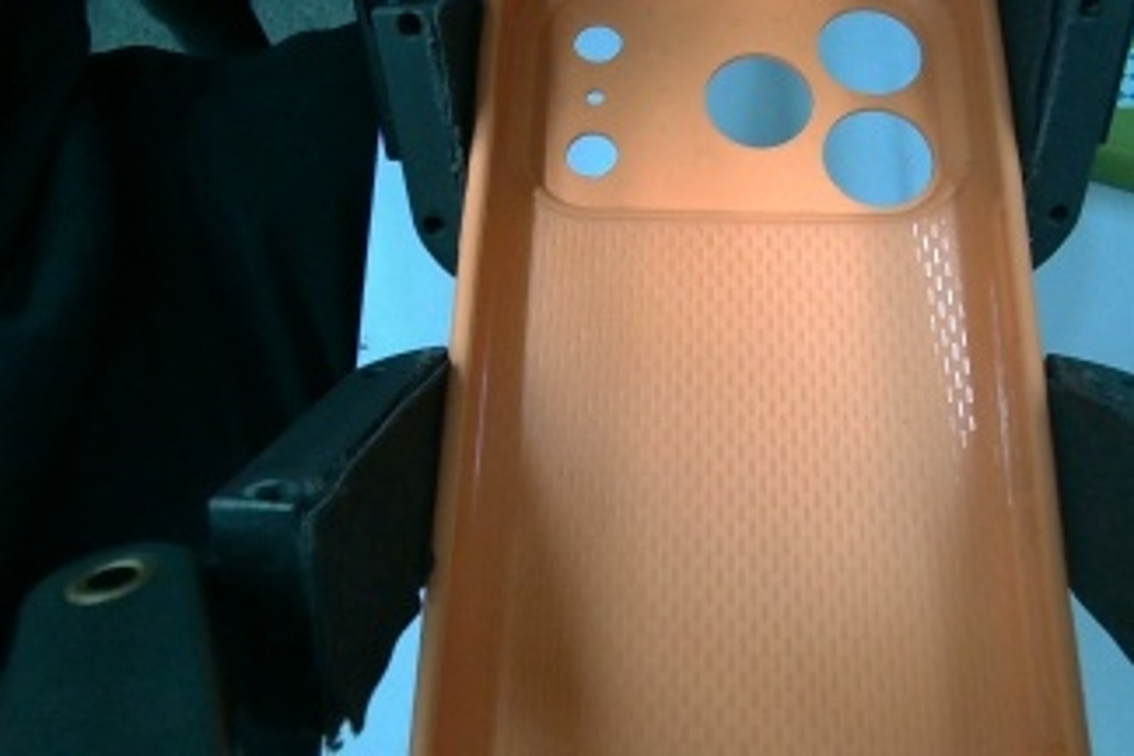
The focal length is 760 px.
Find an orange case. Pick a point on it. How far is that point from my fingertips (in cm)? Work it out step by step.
Where the fingertips would meet: pixel (725, 380), depth ≈ 11.2 cm
Orange case: pixel (750, 544), depth ≈ 8.5 cm
Forward = object depth - fingertip depth = 8.5 - 11.2 = -2.7 cm
Right of the fingertips ≈ 0.1 cm
Down from the fingertips ≈ 1.7 cm
Total distance = √(forward² + right² + down²) = √((-2.7)² + 0.1² + 1.7²) = 3.2 cm
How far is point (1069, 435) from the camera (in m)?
0.080
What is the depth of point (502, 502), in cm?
8.7
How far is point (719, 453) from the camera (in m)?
0.088
